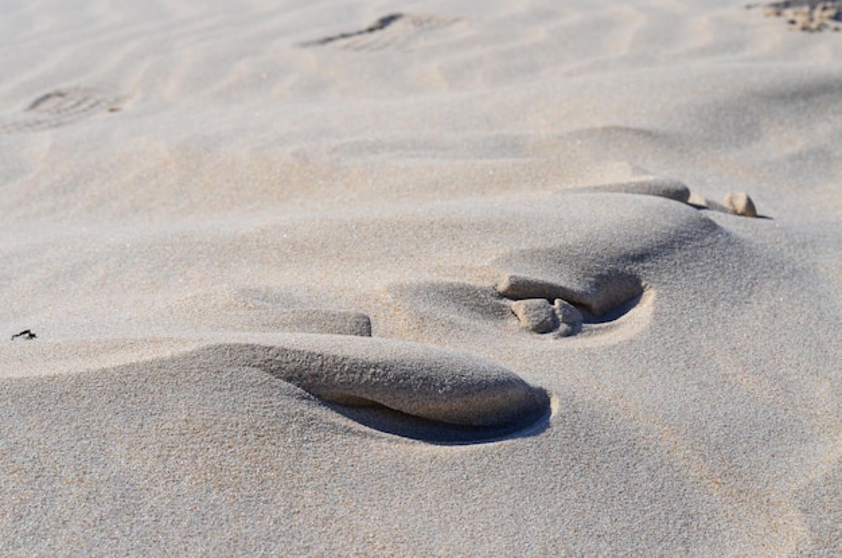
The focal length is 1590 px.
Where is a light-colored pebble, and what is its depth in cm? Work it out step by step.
Position in the image: (536, 315)
Endpoints: (511, 303), (557, 324)
Size in the image = sqrt((557 - 511)^2 + (324 - 303)^2) = 51 px
Real size ≈ 4.3 cm
Distance from the camera = focal length * real size / size in the image = 1590 * 4.3 / 51 = 134.1 cm
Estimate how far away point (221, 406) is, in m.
1.13
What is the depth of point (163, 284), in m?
1.44
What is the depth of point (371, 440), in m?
1.14
